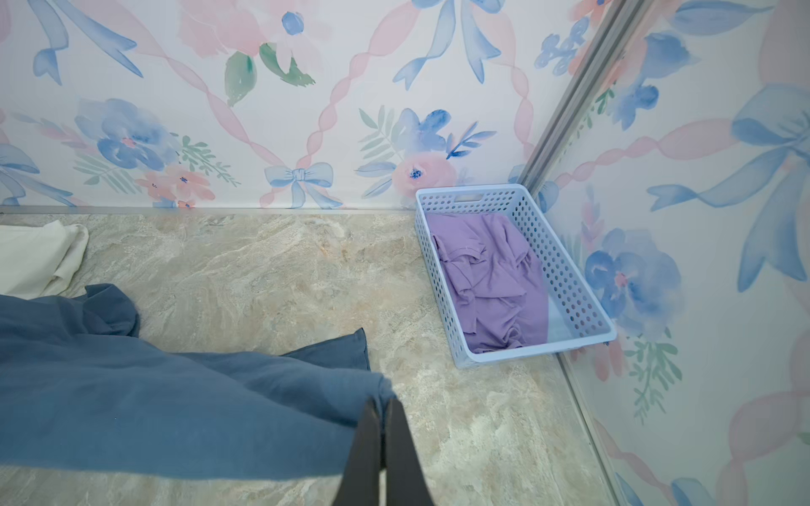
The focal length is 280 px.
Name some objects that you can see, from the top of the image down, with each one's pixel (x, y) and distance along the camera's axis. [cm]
- purple cloth: [494, 276]; 55.9 cm
- light blue plastic basket: [577, 319]; 50.8 cm

